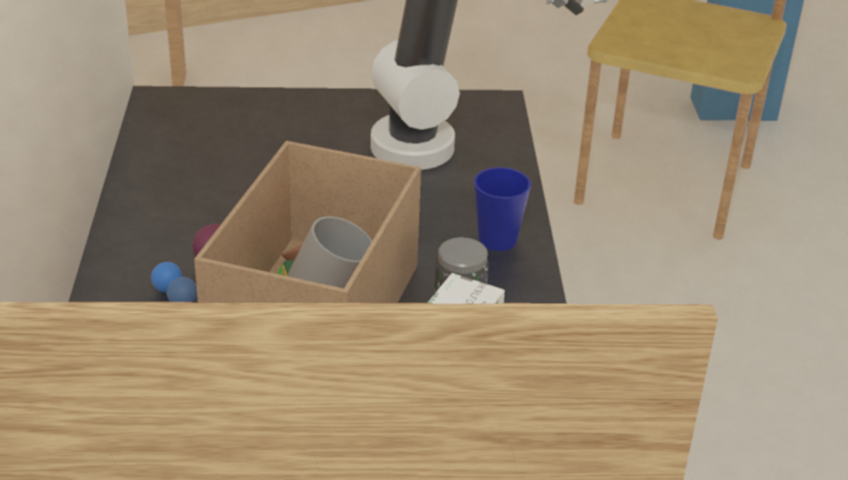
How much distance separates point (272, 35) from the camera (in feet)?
13.90

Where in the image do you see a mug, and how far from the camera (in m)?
(325, 262), 1.634 m

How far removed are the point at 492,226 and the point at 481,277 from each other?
0.19 m

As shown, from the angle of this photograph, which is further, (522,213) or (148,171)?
(148,171)

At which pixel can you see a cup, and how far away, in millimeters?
[500,206], 1865 millimeters

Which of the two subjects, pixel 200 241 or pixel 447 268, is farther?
pixel 200 241

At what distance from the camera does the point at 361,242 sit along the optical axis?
169.9cm

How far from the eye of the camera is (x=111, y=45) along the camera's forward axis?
82.42 inches

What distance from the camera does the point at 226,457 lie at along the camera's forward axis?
3.844 ft

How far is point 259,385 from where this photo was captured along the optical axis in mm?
1123

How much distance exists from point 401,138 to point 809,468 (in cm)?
122.1

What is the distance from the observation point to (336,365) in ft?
3.65

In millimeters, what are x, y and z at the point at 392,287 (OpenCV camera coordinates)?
(-43, 65, 1768)

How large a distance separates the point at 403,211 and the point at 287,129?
20.16 inches

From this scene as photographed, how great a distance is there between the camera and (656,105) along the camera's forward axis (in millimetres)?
3944

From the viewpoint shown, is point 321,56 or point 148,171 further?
point 321,56

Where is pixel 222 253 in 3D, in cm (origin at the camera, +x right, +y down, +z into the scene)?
(-26.0, 1.7, 166.7)

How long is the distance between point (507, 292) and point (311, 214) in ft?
1.01

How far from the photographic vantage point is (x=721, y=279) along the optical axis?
3232mm
